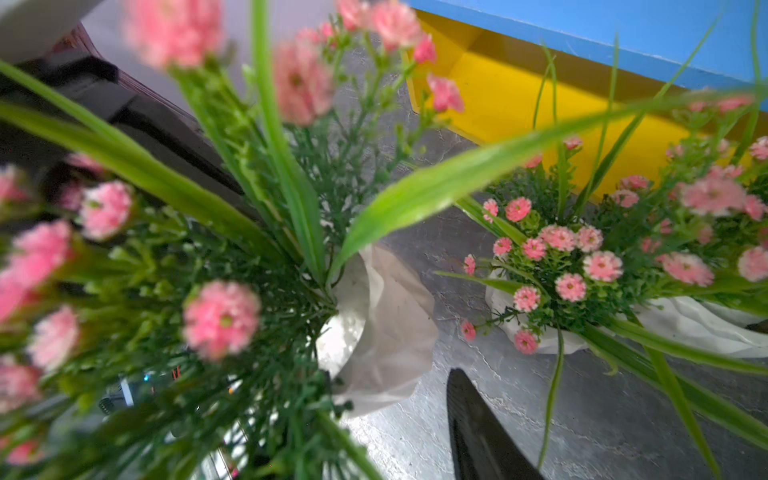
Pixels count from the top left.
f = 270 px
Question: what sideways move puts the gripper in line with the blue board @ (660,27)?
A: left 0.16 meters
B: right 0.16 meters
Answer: B: right 0.16 meters

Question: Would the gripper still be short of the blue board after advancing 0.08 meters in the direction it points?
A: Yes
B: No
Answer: A: Yes

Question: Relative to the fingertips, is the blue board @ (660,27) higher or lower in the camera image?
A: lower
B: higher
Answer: B: higher

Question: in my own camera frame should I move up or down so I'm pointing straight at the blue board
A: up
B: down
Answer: A: up

